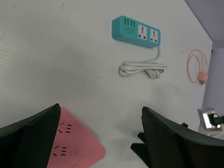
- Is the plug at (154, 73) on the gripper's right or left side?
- Hmm, right.
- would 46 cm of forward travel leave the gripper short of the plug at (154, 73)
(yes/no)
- no
